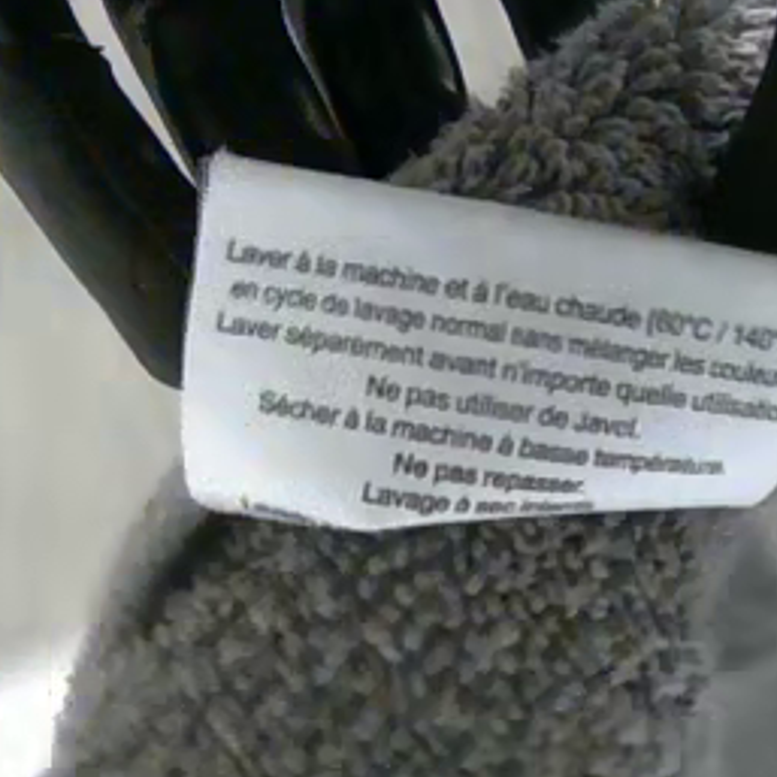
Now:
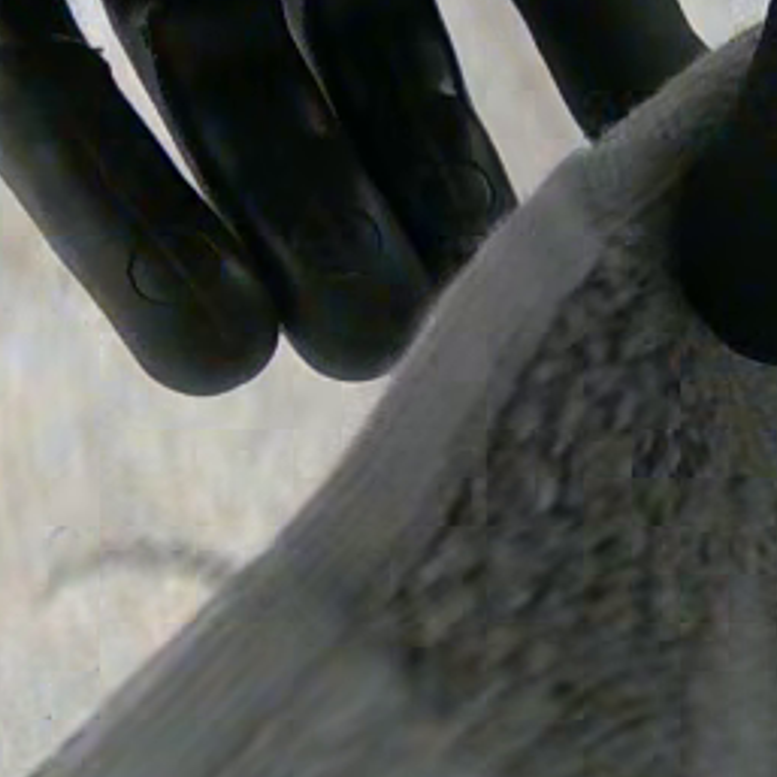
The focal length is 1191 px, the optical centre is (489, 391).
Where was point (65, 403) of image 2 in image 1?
out of view
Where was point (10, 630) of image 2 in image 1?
out of view
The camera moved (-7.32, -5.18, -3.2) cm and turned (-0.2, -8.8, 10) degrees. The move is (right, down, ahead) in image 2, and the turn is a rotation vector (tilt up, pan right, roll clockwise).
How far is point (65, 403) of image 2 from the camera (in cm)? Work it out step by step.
Same point in image 1: out of view, so can't triangulate
Estimated depth ≈ 59.3 cm
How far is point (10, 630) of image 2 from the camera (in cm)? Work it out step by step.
Same point in image 1: out of view, so can't triangulate
Estimated depth ≈ 58.9 cm
